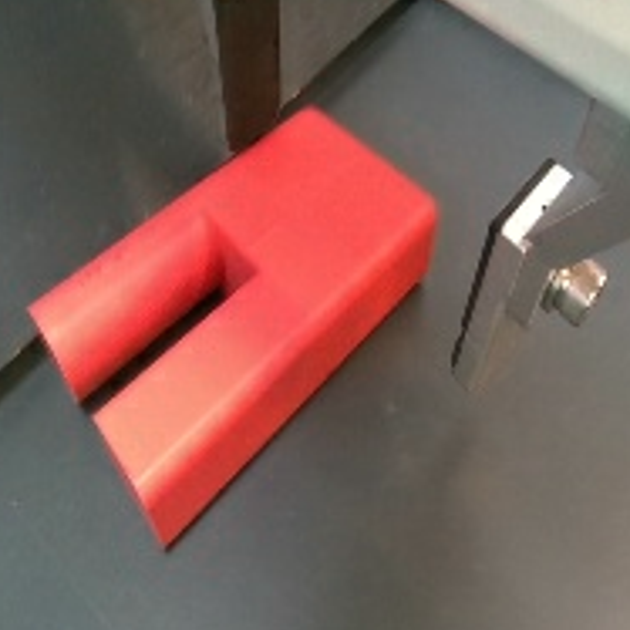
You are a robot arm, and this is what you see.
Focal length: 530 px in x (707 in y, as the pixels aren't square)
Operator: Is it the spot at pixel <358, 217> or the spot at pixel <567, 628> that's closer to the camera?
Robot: the spot at pixel <567, 628>
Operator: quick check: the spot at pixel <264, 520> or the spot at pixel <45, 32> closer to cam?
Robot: the spot at pixel <264, 520>
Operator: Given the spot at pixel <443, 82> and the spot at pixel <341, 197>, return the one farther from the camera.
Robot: the spot at pixel <443, 82>
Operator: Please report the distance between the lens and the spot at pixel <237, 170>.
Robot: about 163 millimetres
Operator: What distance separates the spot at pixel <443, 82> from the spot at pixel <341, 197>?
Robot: about 102 millimetres
